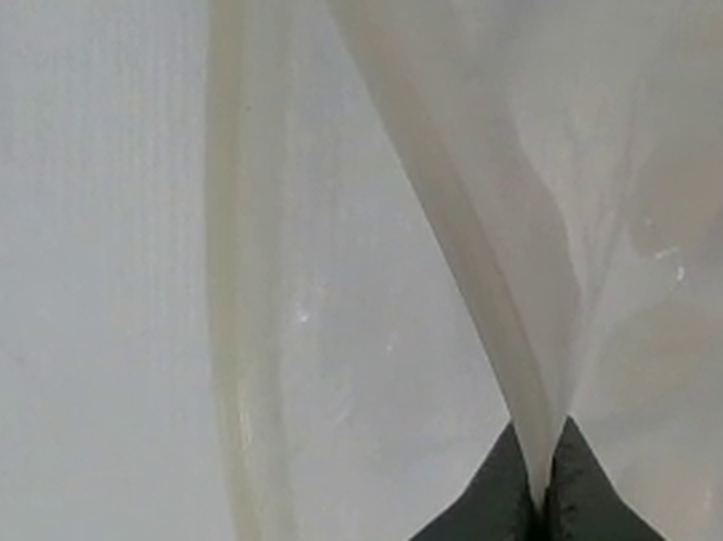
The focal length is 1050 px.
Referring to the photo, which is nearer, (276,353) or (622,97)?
(622,97)

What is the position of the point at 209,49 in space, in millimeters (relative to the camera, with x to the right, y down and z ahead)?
(-43, -65, 326)

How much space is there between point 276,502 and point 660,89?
185mm

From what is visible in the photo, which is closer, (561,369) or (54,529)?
(561,369)

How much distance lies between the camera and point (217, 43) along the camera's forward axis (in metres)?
0.325

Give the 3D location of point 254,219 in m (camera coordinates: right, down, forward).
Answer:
(-0.031, -0.016, 0.336)

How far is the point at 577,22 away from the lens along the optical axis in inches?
11.28

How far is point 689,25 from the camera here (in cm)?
27.2

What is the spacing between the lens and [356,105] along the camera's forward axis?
1.037 feet

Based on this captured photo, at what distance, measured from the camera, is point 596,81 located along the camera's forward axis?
0.288 m

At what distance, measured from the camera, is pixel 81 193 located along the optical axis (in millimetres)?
355

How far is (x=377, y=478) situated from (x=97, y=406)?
9.9 centimetres

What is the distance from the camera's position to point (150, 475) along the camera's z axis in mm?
372

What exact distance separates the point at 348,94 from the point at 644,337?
4.39 inches

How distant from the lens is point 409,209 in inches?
12.52

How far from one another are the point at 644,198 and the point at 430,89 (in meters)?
0.069

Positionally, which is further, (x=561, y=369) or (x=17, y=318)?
(x=17, y=318)

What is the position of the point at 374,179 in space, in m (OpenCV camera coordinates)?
(0.005, -0.028, 0.320)

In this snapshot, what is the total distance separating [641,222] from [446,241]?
0.195 feet

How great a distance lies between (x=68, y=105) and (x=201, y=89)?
4.6 cm

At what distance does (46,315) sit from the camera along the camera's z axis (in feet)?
1.212
